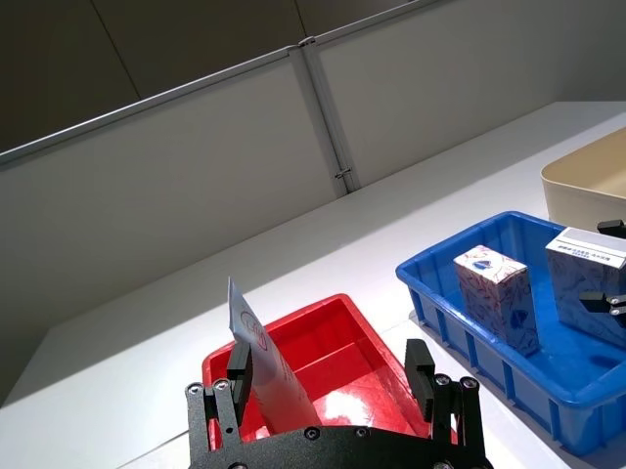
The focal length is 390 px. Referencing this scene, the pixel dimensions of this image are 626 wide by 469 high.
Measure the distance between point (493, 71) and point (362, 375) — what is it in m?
0.90

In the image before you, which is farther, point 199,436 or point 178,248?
point 178,248

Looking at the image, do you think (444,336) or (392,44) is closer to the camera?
(444,336)

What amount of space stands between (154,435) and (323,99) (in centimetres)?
72.3

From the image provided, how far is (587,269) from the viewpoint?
0.33 metres

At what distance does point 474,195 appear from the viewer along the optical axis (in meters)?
0.73

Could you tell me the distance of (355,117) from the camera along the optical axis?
3.006 ft

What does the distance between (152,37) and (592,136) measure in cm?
211.9

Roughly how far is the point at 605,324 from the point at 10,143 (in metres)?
2.59

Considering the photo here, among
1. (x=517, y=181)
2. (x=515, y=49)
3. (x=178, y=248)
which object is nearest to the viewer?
(x=517, y=181)

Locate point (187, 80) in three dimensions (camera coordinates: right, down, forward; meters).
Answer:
(-0.731, -0.857, 2.205)

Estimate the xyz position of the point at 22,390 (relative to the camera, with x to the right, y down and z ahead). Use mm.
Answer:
(-492, 272, 644)

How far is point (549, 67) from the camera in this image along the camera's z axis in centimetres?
103.5

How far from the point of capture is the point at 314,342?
17.87 inches

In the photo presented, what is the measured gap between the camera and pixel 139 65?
6.892 feet

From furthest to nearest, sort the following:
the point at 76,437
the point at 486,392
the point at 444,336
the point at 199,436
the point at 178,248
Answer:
the point at 178,248 → the point at 76,437 → the point at 444,336 → the point at 486,392 → the point at 199,436

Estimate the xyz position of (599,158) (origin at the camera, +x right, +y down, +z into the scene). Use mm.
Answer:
(431, -107, 576)

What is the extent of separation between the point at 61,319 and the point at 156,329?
12.97 inches

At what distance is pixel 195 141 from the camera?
81.9 cm

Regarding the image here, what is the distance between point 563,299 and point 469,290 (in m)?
0.09

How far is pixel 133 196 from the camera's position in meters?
0.81

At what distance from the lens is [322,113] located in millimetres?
892
